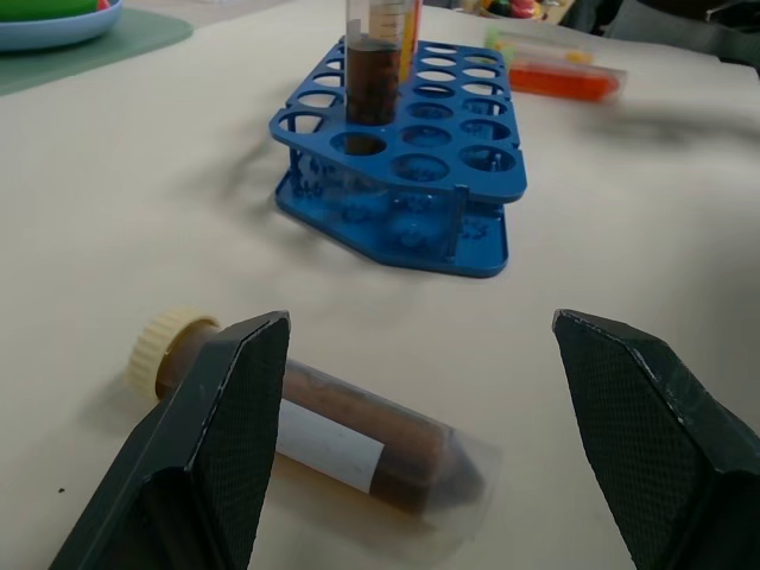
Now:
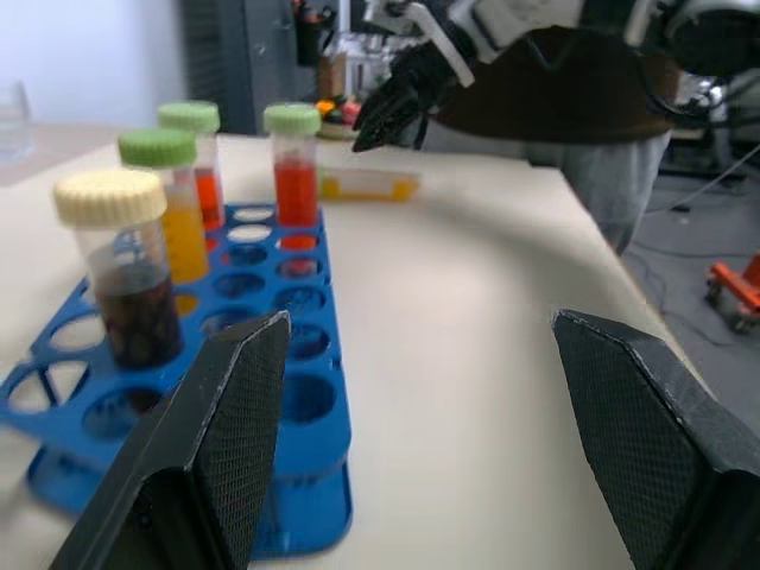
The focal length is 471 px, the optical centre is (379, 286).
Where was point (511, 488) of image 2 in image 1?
[640, 282]
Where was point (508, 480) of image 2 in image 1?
[639, 277]
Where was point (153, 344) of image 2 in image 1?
[377, 111]
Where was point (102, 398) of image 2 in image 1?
[341, 135]
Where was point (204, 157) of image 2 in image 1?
out of view
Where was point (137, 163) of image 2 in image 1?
out of view
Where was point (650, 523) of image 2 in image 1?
on the gripper
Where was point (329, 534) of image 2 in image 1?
[486, 271]
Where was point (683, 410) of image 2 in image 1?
on the gripper
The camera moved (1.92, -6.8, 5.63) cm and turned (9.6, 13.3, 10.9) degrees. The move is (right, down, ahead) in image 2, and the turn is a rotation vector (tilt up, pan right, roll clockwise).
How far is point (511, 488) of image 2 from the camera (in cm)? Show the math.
Same point in image 1: (640, 282)
Lens distortion: small
Corrected for the turn = (640, 282) rotated by (-9.6, -13.3, -10.9) degrees = (515, 323)
Disparity in y = 323 - 488 = -165 px
Pixels from centre = 323 - 286 = 37 px
Depth = (focal length × move down - pixels from centre × move ahead) / disparity = (471 × (-6.8) - 37 × 5.63) / (-165) = (-3202.8 - 208.31) / (-165) = -3411.11 / (-165) = 20.7 cm
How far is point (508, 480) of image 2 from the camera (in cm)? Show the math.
Same point in image 1: (639, 277)
Lens distortion: small
Corrected for the turn = (639, 277) rotated by (-9.6, -13.3, -10.9) degrees = (513, 318)
Disparity in y = 318 - 480 = -162 px
Pixels from centre = 318 - 286 = 32 px
Depth = (focal length × move down - pixels from centre × move ahead) / disparity = (471 × (-6.8) - 32 × 5.63) / (-162) = (-3202.8 - 180.16) / (-162) = -3382.96 / (-162) = 20.9 cm
